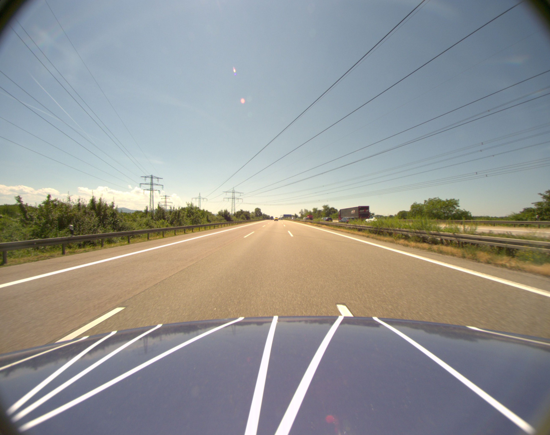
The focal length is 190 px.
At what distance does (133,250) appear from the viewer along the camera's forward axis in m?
10.4

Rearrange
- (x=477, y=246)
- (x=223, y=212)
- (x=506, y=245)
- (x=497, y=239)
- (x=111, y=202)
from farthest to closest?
(x=223, y=212)
(x=111, y=202)
(x=477, y=246)
(x=497, y=239)
(x=506, y=245)

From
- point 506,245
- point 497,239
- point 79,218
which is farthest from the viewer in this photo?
point 79,218

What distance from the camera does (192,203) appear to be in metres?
32.8

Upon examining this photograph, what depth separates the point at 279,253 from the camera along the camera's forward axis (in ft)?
28.8

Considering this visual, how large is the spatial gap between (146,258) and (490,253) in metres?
13.0

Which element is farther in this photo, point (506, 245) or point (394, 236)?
point (394, 236)

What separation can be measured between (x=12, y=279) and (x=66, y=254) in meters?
4.75

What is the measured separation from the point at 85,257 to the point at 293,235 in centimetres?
1266

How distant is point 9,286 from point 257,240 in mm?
10195

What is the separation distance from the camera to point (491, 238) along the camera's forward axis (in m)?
6.91

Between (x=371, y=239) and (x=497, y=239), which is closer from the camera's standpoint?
(x=497, y=239)

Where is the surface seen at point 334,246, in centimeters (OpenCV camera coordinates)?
(318, 144, 1043)

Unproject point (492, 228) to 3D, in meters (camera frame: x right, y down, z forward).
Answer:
(23.77, 0.94, 21.19)

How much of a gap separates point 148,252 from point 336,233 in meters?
14.6

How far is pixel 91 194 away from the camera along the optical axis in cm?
1605

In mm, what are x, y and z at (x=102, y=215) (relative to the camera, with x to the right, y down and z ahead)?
(-13992, -333, 15591)

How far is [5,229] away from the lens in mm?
10511

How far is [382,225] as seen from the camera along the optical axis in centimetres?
1378

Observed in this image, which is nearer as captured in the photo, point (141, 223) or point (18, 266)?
point (18, 266)

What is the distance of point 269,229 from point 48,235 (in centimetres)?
1878

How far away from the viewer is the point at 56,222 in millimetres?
12441

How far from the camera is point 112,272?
6219 mm
